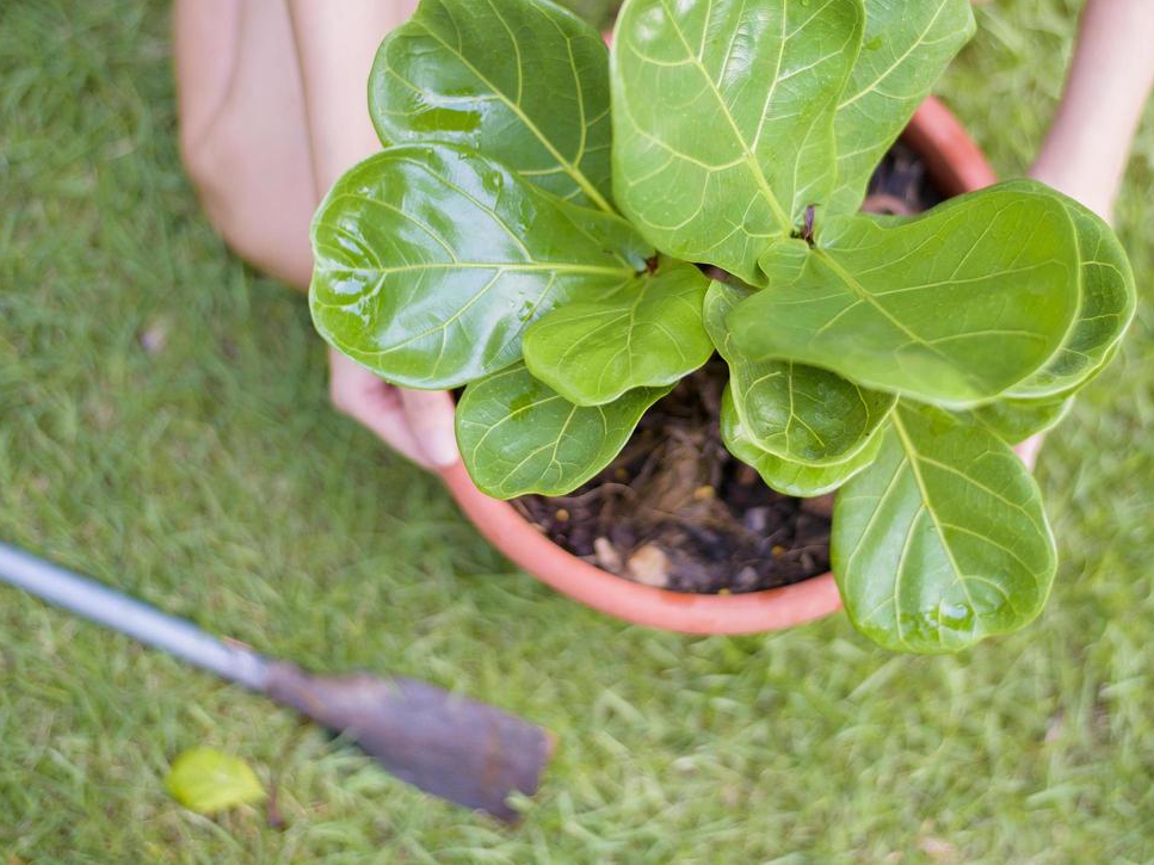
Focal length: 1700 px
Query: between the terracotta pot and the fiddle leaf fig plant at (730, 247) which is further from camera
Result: The terracotta pot
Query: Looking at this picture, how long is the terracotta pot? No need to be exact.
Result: 30 cm
